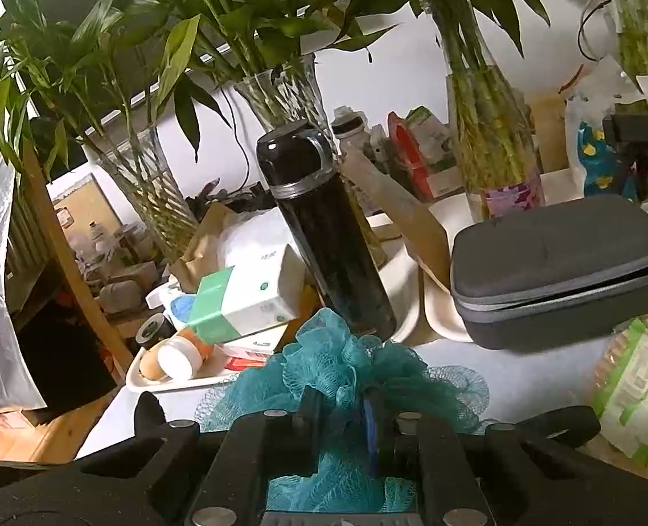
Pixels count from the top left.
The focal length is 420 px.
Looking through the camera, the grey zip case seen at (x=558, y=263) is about 31.5cm away.
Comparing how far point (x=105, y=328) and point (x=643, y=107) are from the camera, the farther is point (x=105, y=328).
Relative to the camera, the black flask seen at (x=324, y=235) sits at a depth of 38.7cm.
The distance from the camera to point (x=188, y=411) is 46.8cm.
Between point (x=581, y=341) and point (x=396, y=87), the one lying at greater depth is point (x=396, y=87).
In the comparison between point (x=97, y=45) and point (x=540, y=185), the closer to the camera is point (x=97, y=45).
